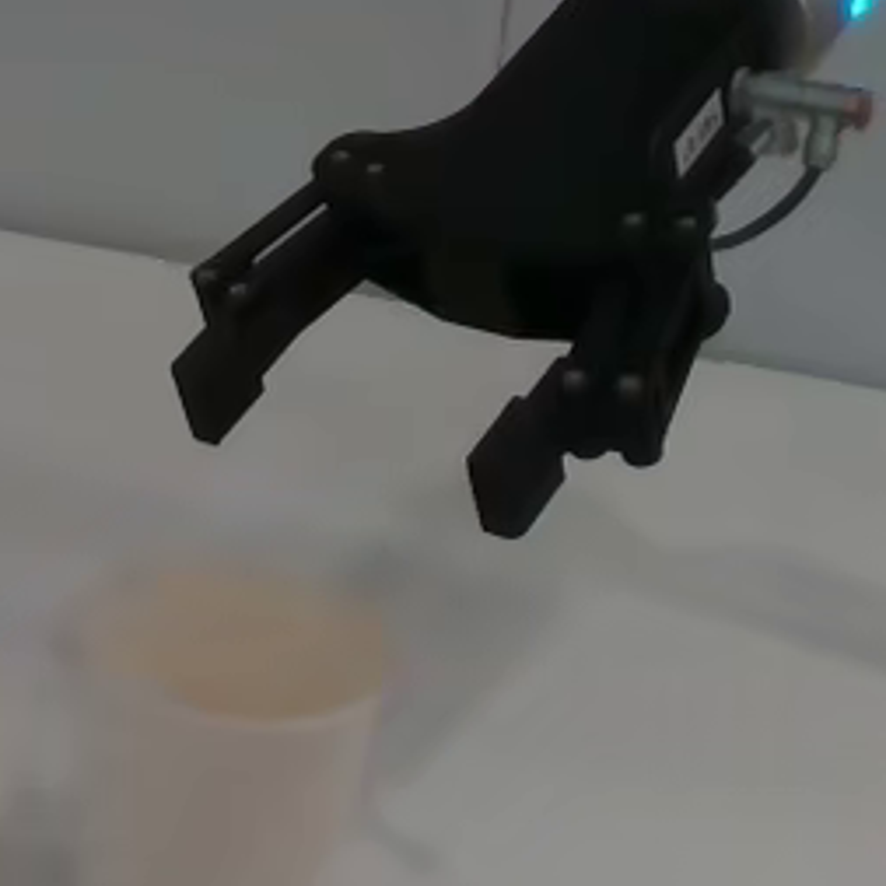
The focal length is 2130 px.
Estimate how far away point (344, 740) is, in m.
0.44
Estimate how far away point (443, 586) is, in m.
0.68
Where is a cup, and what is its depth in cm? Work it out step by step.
Position in the image: (225, 779)
Edges: (78, 789), (358, 789)
Span in pixels = 358 - 78 = 280 px
Real span ≈ 6.0 cm
Depth = focal length * real span / span in pixels = 2130 * 6.0 / 280 = 45.6 cm
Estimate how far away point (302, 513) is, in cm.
72.2
